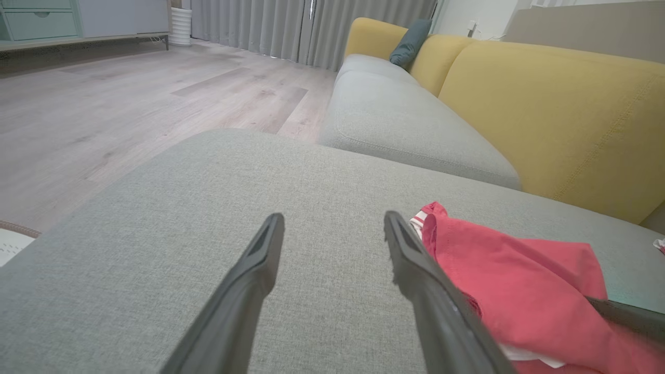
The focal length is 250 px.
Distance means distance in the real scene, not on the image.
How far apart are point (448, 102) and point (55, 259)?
61.42 inches

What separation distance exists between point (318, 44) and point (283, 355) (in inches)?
150.43

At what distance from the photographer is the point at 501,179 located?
2.192ft

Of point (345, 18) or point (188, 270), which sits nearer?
point (188, 270)

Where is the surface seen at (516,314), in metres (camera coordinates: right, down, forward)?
(0.145, 0.092, 0.195)

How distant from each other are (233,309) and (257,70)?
9.450 feet

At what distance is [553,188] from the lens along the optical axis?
0.642 metres

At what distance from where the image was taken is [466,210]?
0.357 m

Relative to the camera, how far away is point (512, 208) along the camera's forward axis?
1.306 feet

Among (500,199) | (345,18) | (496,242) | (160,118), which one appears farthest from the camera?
(345,18)

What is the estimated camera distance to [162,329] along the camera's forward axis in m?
0.170

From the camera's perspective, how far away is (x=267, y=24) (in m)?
3.225

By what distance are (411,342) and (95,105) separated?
1.695m

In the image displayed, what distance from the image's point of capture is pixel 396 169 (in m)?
0.449

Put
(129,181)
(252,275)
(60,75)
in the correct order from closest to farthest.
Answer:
(252,275) < (129,181) < (60,75)

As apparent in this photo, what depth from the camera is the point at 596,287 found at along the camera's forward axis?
9.61 inches

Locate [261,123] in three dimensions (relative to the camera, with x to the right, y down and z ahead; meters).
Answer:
(-0.400, -0.422, 1.431)

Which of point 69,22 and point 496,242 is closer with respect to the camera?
point 496,242

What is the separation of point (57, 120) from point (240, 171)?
1296mm

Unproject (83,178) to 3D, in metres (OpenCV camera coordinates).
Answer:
(-0.801, -0.065, 0.782)

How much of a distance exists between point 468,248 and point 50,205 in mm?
1012

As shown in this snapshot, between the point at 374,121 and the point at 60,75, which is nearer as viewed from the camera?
the point at 374,121

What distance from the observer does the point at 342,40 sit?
328.7cm
